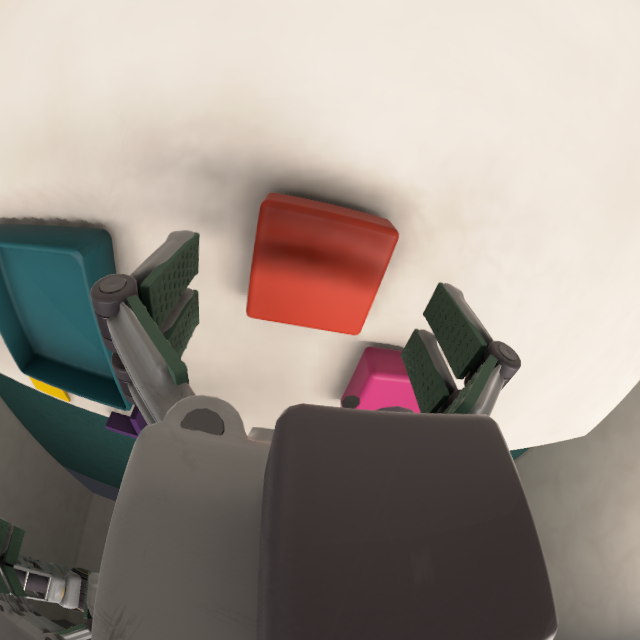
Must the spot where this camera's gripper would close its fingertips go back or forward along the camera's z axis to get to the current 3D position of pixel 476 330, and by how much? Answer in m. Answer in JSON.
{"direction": "back", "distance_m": 0.034}

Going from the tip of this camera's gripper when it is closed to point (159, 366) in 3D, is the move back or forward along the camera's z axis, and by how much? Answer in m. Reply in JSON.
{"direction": "back", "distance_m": 0.080}

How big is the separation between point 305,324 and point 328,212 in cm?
8.4

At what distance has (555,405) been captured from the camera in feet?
1.271

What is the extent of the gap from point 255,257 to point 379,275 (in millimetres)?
83

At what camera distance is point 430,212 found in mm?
189

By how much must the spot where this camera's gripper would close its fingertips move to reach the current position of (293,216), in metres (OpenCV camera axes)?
(-0.013, -0.052, 0.025)

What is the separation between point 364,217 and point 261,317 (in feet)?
0.332

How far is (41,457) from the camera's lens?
8.314 ft

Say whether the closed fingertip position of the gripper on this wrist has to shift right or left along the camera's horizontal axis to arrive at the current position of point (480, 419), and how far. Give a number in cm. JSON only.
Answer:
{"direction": "right", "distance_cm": 2.5}

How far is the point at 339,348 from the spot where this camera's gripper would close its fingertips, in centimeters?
13.9

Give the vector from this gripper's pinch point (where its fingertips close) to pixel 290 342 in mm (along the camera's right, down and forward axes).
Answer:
(-24, 30, 126)

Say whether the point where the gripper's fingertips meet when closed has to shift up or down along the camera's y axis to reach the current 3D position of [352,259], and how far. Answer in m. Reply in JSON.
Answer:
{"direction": "up", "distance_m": 0.030}

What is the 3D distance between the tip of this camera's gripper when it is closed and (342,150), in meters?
0.106

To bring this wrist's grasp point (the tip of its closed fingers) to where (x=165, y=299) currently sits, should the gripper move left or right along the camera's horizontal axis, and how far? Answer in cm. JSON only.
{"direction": "left", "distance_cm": 5.1}

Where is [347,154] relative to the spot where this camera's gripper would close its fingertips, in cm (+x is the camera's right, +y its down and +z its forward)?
(2.1, -9.9, 2.8)

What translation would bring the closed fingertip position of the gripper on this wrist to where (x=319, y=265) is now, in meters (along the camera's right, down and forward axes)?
(0.003, -0.026, 0.046)

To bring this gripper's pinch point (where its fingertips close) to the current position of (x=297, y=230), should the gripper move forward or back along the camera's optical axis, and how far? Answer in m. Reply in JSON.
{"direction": "forward", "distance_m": 0.031}

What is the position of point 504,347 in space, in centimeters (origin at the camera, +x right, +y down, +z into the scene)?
(7.2, 1.1, 9.4)

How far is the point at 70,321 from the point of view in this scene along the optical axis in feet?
0.753
